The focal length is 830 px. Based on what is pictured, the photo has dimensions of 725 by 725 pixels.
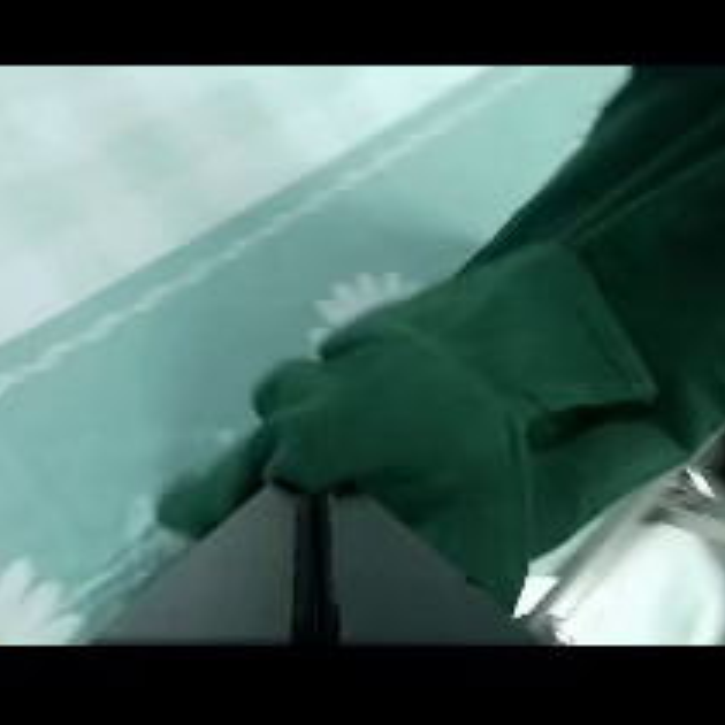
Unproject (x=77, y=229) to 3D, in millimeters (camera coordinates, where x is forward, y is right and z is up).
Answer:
(483, -168, 79)

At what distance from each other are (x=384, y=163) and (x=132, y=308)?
225 millimetres

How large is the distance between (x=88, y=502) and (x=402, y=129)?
35.7 cm

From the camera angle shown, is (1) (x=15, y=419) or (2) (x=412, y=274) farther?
(2) (x=412, y=274)

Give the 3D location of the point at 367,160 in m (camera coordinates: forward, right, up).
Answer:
(0.600, 0.004, 0.146)

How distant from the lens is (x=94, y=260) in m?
0.482

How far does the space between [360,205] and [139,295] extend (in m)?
0.177

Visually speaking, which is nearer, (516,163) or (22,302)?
(22,302)

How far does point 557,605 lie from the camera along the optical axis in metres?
0.568

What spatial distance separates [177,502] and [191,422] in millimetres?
47

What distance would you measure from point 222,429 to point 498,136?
0.342 m

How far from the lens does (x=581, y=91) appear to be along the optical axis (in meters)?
0.728

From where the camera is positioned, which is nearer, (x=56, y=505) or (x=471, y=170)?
(x=56, y=505)

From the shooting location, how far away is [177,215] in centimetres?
51.7

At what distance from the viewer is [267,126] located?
569mm

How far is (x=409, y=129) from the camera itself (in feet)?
2.056

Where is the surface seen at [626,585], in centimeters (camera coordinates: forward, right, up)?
(60.0, 18.9, -16.0)

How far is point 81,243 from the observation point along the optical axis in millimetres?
482

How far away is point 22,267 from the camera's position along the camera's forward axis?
462 mm

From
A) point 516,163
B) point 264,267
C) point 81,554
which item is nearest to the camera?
point 81,554

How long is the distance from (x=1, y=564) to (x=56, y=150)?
0.802 feet

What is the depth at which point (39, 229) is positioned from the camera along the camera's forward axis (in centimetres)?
47.3

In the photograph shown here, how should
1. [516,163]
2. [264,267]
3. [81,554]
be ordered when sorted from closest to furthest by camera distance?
[81,554], [264,267], [516,163]
